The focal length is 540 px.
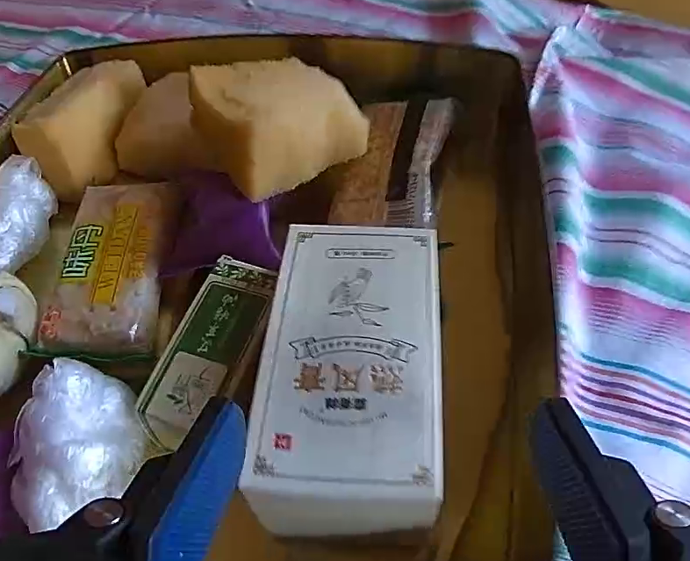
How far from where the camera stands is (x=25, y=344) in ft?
0.655

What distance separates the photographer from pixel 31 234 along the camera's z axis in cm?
23.7

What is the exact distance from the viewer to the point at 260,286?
0.649 ft

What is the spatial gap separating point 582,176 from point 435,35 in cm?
16.1

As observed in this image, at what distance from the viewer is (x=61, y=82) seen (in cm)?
28.6

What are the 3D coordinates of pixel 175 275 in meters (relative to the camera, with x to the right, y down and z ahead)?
(-0.075, -0.002, 0.231)

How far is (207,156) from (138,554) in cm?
19.7

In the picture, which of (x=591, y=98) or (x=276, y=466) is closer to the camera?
(x=276, y=466)

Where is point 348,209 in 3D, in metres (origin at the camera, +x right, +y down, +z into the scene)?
(0.001, -0.031, 0.232)

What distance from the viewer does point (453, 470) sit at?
0.611 feet

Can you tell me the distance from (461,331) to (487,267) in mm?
36

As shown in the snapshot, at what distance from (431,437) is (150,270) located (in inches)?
5.66

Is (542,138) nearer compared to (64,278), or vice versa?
(64,278)

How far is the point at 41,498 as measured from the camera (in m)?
0.147

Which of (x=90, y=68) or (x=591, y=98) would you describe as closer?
(x=90, y=68)

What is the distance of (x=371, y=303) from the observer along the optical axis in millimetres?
165

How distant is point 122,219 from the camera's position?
237 millimetres

